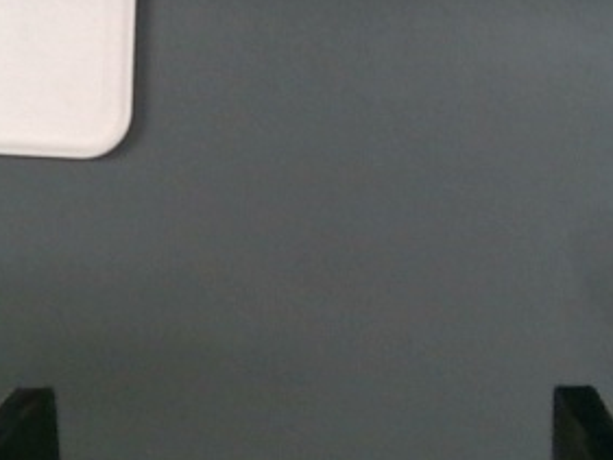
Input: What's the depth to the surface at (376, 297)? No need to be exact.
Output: 611 millimetres
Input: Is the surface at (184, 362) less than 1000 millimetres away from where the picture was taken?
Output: yes
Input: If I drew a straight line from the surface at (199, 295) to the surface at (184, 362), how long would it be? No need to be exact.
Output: 50 millimetres
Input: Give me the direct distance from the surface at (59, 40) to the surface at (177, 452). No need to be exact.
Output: 306 millimetres
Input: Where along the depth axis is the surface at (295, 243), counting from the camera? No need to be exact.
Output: 605 millimetres
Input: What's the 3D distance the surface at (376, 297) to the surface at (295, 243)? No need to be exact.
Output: 70 millimetres
